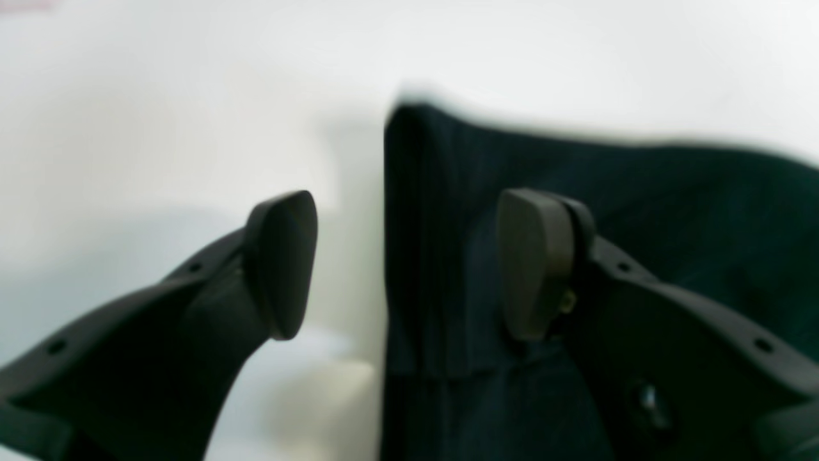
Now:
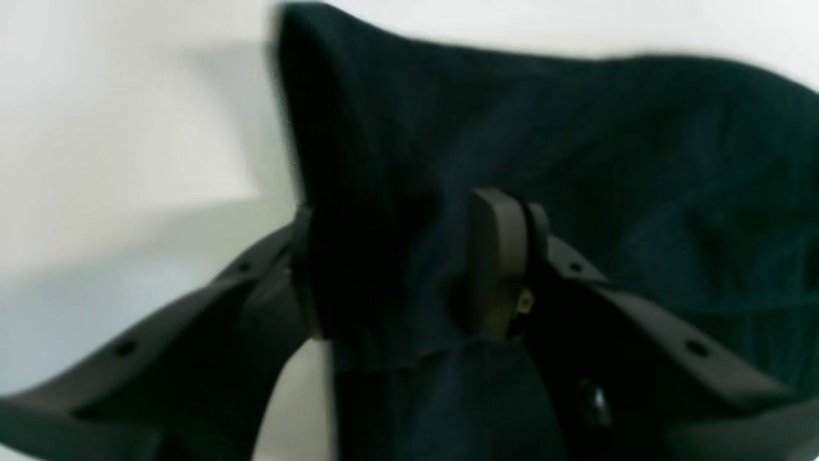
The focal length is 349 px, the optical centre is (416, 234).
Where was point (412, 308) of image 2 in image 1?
[460, 319]
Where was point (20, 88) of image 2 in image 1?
[153, 107]
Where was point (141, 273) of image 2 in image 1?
hidden
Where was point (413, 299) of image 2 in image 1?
[462, 311]
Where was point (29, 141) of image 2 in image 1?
[153, 148]
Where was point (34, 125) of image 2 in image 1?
[159, 136]
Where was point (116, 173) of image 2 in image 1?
[217, 180]
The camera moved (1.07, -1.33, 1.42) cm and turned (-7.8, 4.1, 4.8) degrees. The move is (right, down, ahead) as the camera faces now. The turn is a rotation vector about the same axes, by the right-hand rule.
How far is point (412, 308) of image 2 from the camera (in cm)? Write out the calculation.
In image 1: (460, 319)
Lens distortion: small
Without the rotation = (460, 319) rotated by (7.8, -4.1, -4.8) degrees = (439, 267)
Disparity in y = 267 - 308 = -41 px
Pixels from centre = 267 - 234 = 33 px
Depth = (focal length · move down - pixels from centre · move ahead) / disparity = (349 · (-1.33) - 33 · 1.42) / (-41) = (-464.17 - 46.86) / (-41) = -511.03 / (-41) = 12.5 cm
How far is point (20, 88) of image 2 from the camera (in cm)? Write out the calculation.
In image 1: (153, 107)
Lens distortion: too large to triangulate
Depth by eye ≈ 12.4 cm
